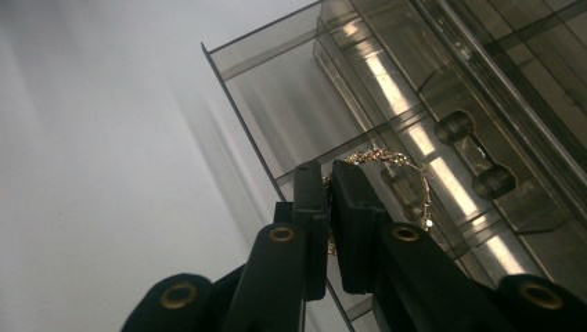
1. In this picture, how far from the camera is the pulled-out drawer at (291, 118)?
I'd say 21.0 centimeters.
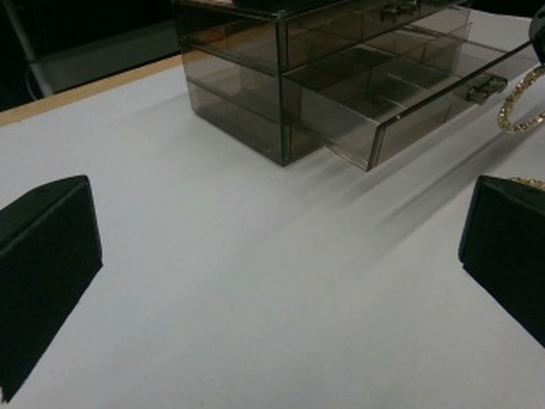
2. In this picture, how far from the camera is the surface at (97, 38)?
I'd say 154.5 centimeters.
